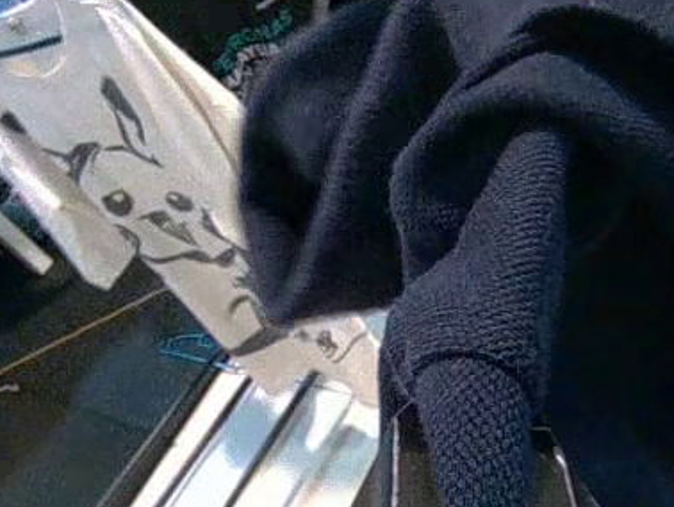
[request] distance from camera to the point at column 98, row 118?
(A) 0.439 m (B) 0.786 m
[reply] B
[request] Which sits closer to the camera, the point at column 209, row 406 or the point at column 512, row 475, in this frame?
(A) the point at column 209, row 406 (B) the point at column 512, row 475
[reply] B
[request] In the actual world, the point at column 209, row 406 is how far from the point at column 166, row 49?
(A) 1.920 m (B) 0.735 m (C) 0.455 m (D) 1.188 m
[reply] B
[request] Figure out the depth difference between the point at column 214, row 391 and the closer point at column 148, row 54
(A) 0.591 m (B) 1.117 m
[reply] A
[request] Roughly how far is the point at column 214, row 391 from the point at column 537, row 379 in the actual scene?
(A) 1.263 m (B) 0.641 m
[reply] A
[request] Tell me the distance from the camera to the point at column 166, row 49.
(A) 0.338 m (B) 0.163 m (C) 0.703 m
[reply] C
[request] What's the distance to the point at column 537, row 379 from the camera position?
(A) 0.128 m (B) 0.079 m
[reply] B
